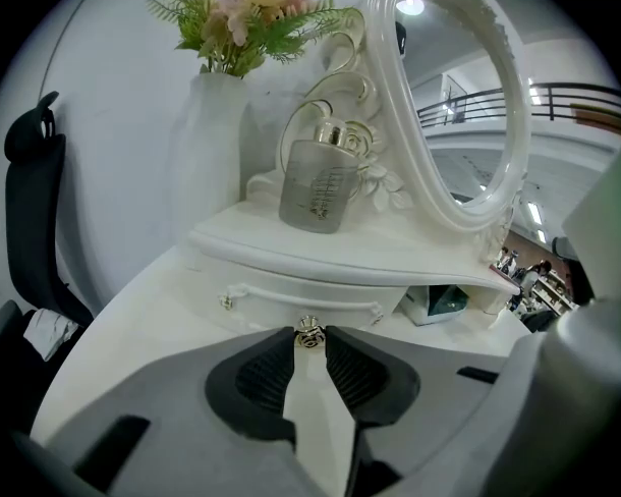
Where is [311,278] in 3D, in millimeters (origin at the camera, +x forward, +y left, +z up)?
(99, 0, -20)

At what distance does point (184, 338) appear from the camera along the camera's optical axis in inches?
4.06

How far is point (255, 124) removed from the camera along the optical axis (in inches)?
7.21

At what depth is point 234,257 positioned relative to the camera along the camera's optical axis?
0.091 meters

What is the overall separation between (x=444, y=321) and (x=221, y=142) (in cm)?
41.3

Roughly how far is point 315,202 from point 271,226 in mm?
44

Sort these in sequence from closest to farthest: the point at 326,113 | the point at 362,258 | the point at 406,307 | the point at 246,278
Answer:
the point at 246,278, the point at 362,258, the point at 326,113, the point at 406,307

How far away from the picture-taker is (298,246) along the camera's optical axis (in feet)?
0.361

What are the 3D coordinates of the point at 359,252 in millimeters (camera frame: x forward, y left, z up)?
(130, -43, -3)

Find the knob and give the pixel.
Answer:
(309,332)

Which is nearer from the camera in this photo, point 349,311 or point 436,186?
point 349,311

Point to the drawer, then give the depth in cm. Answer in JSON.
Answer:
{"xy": [318, 302], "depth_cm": 11.2}

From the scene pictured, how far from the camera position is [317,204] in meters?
0.132

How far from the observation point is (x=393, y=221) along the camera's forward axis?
0.235 meters

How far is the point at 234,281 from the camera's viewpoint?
4.23 inches

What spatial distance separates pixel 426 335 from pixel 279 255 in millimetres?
231

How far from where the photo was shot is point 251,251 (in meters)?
0.093

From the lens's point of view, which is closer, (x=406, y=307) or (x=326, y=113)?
(x=326, y=113)

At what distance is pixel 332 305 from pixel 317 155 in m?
0.121
